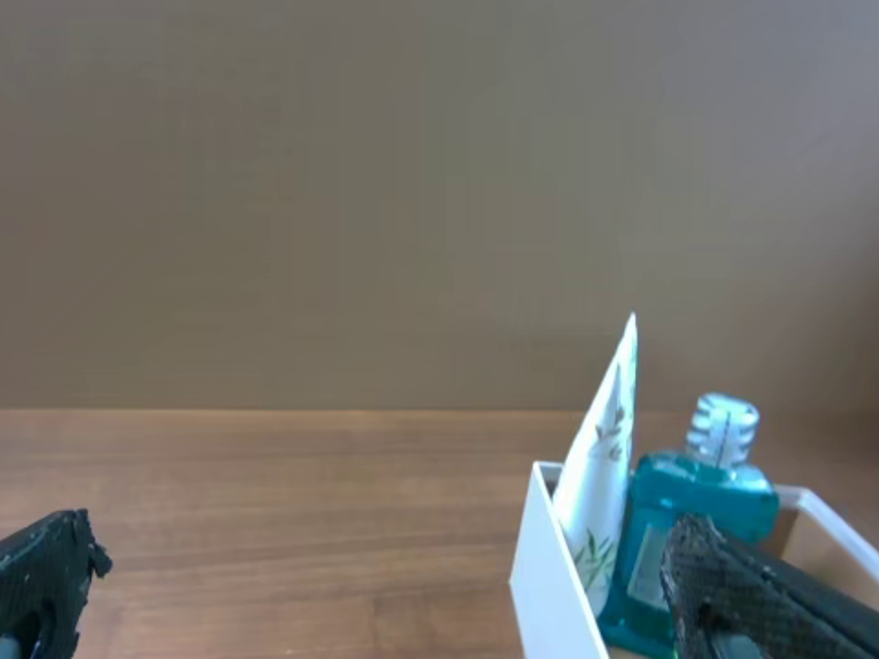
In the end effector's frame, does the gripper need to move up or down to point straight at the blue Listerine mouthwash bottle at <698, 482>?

down

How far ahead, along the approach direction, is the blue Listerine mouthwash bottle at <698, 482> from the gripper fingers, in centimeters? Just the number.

19.5

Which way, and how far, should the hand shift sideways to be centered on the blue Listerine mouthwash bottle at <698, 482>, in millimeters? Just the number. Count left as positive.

-182

